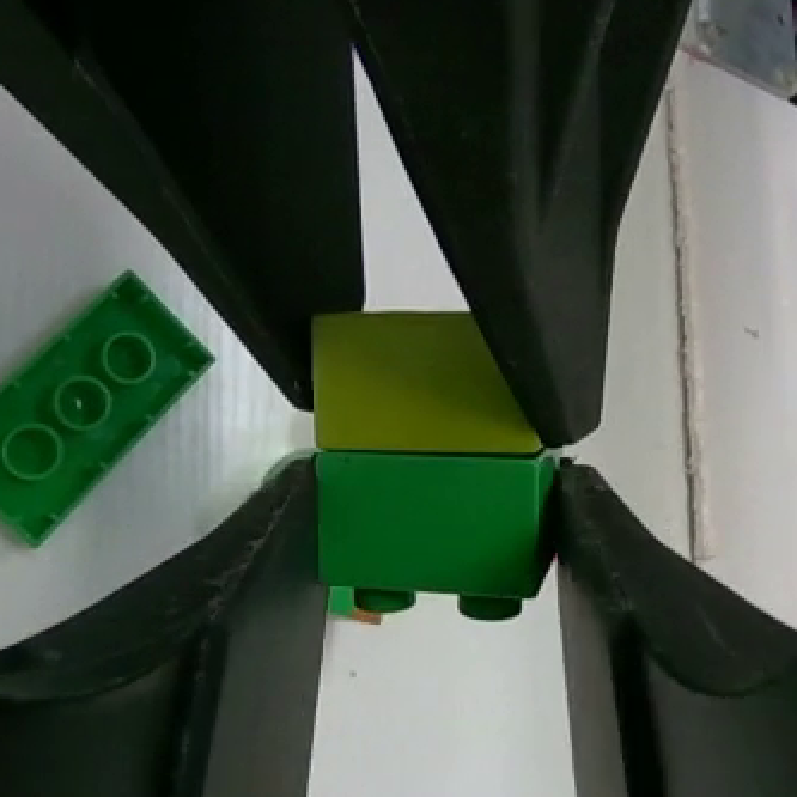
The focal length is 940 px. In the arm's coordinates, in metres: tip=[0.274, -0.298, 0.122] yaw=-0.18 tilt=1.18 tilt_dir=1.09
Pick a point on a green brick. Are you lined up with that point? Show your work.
Green brick: at (37, 443)
Going straight down, the gripper lands at: (184, 524)
Error right in the image ~ -0.039 m
Error up in the image ~ 0.017 m
Image right, in the arm's axes = (cos(yaw), sin(yaw)) = (cos(-0.18), sin(-0.18)) = (0.984, -0.179)
Image up, in the arm's axes = (-sin(yaw), cos(yaw)) = (0.179, 0.984)
Move = error right * image right + error up * image up = -0.039 * (0.984, -0.179) + 0.017 * (0.179, 0.984) = (-0.035, 0.024) m
Goal = tip + move = (0.274, -0.298) + (-0.035, 0.024) = (0.239, -0.274) m
Distance to move = sqrt((-0.035)**2 + 0.024**2) = 0.042 m
Lined up (within 0.02 m)? 0.042 >= 0.02, so no
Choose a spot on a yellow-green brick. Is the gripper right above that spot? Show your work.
Yellow-green brick: at (405, 381)
Going straight down, the gripper lands at: (184, 524)
Error right in the image ~ -0.017 m, ignoring height (the point only appears right of the landing spot because of the viewpoint)
Error up in the image ~ 0.012 m
Image right, in the arm's axes = (cos(yaw), sin(yaw)) = (cos(-0.18), sin(-0.18)) = (0.984, -0.179)
Image up, in the arm's axes = (-sin(yaw), cos(yaw)) = (0.179, 0.984)
Move = error right * image right + error up * image up = -0.017 * (0.984, -0.179) + 0.012 * (0.179, 0.984) = (-0.015, 0.015) m
Goal = tip + move = (0.274, -0.298) + (-0.015, 0.015) = (0.259, -0.283) m
Distance to move = sqrt((-0.015)**2 + 0.015**2) = 0.021 m
Lined up (within 0.02 m)? 0.021 >= 0.02, so no
